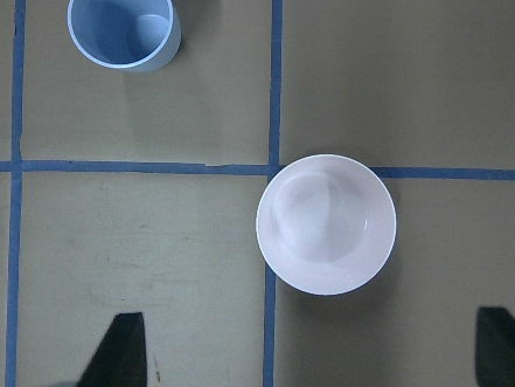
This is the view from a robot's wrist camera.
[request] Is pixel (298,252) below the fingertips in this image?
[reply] No.
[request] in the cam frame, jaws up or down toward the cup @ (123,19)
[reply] Up.
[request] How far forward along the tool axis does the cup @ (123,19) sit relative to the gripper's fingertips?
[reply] 34.7 centimetres.
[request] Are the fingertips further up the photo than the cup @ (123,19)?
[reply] No.
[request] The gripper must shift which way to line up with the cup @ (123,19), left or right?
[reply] Left.
